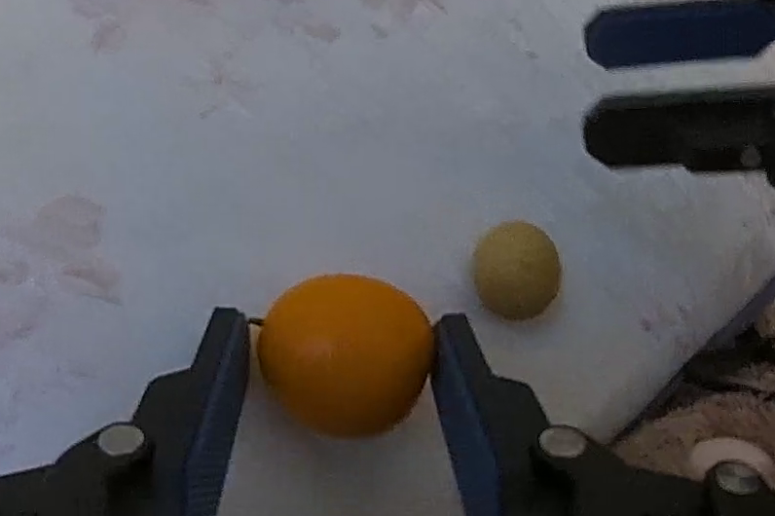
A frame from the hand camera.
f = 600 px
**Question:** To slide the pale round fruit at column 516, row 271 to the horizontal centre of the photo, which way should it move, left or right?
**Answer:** Left

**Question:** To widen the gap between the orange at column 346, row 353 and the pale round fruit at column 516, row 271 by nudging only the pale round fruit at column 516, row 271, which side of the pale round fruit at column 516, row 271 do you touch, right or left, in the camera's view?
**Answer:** Left

